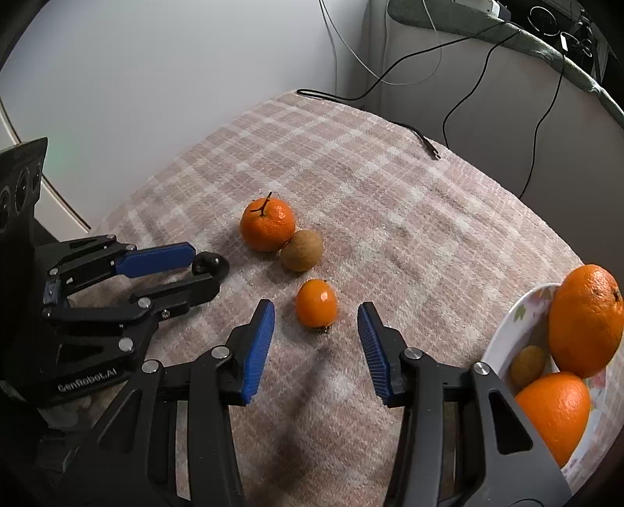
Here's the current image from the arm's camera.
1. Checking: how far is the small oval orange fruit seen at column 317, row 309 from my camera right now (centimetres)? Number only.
13.1
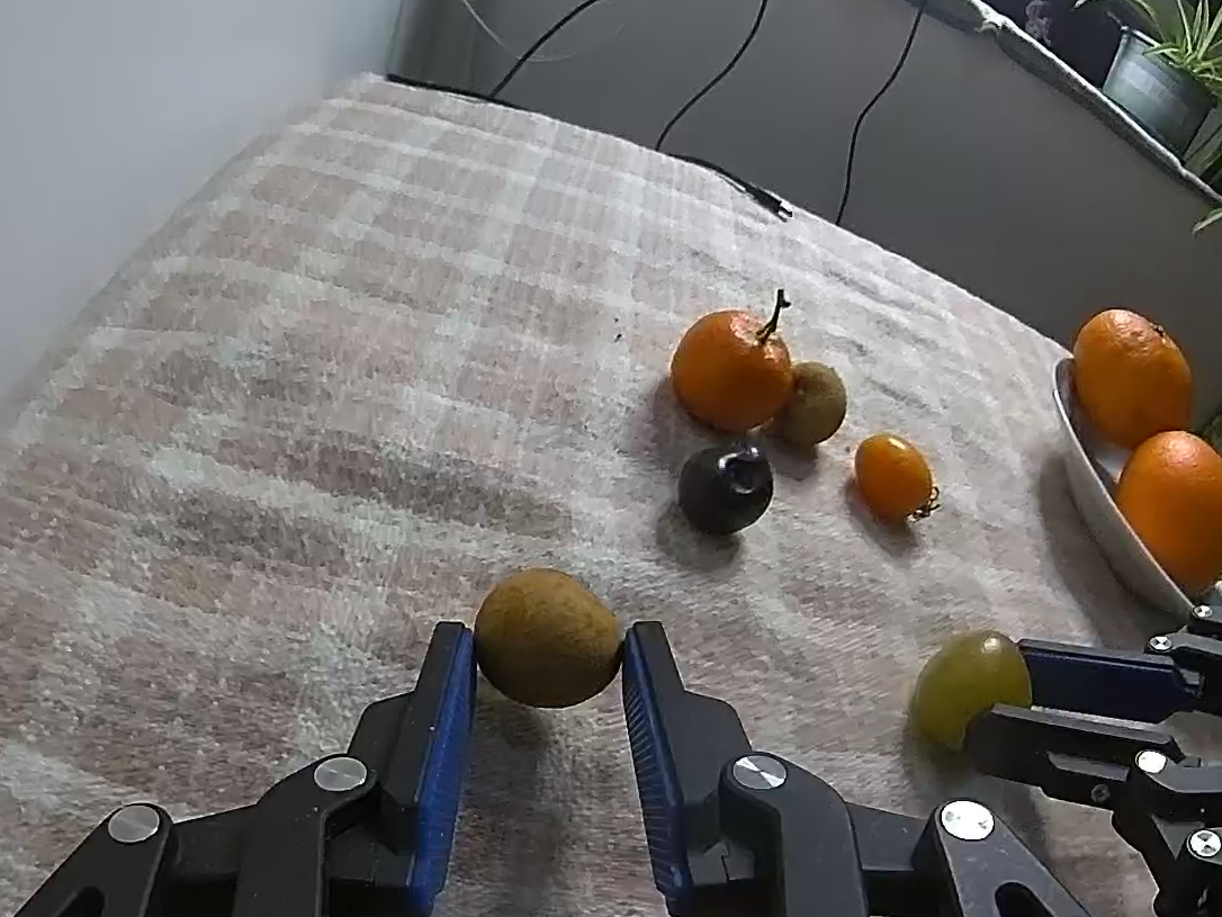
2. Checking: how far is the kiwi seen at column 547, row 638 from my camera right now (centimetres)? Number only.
11.6
